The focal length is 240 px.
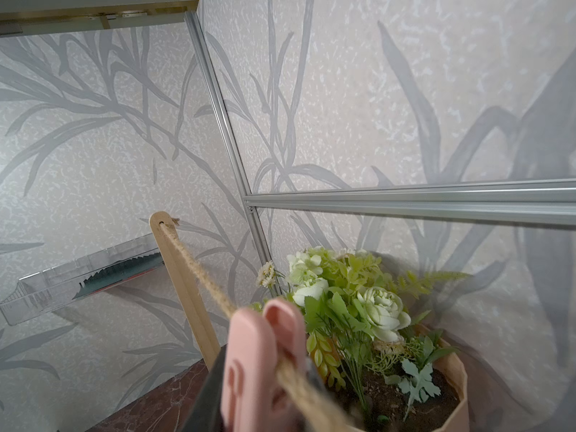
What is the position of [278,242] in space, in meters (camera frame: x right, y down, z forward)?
(-0.035, 0.080, 0.778)

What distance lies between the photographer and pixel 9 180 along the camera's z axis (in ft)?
1.720

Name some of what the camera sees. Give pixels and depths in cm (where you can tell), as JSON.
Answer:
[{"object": "coarse jute string", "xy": [201, 278]}, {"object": "smooth pink peg", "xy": [254, 359], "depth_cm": 5.8}]

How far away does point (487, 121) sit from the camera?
269mm

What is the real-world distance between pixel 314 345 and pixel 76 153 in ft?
2.392

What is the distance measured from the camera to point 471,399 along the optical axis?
393 millimetres

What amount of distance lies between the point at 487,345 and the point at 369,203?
0.226 meters

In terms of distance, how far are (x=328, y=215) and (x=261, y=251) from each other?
0.401 meters

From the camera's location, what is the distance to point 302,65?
0.442 m

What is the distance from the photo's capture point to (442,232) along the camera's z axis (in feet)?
1.132

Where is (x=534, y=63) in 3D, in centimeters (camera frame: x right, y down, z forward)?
(20.5, -12.0, 23.2)

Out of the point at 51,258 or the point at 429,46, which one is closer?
the point at 429,46

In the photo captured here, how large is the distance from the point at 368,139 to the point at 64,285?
799mm

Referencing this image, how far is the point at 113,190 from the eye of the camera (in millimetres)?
640

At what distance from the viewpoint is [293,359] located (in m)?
0.067

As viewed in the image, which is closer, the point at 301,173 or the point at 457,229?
the point at 457,229

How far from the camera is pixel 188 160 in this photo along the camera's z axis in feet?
2.431

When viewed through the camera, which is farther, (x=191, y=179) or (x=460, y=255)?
(x=191, y=179)
